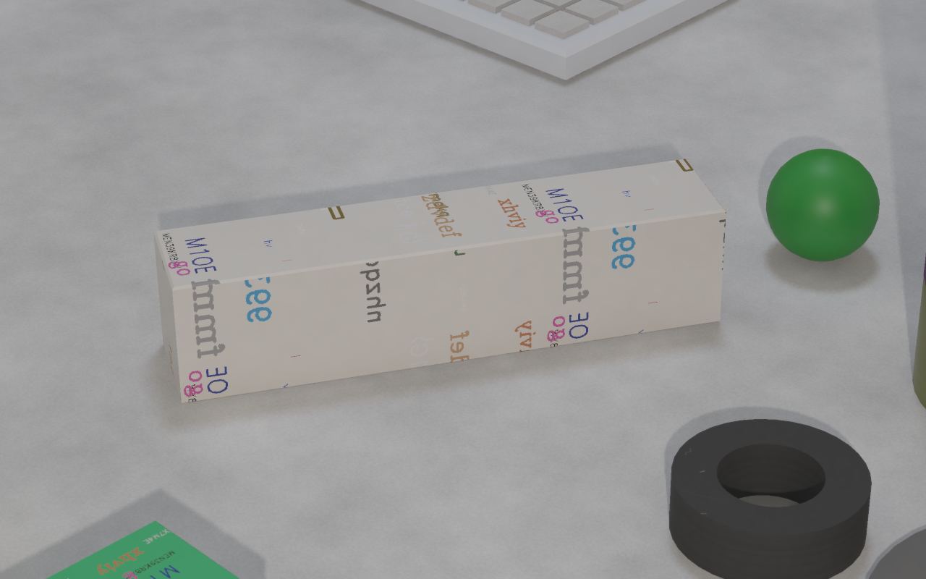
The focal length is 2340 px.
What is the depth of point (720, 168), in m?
0.89
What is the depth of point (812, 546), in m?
0.67
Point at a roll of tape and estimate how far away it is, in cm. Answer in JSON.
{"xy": [764, 531], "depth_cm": 66.6}
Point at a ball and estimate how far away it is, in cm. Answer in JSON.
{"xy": [822, 205], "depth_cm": 80.8}
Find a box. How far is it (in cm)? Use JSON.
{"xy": [438, 278], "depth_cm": 75.9}
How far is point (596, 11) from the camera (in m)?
0.98
